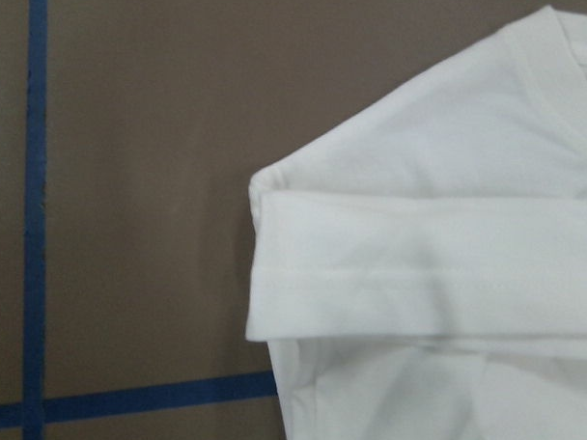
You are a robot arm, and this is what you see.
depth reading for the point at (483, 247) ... 0.18 meters.
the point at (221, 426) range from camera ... 0.18 meters.
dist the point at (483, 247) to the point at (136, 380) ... 0.15 meters.
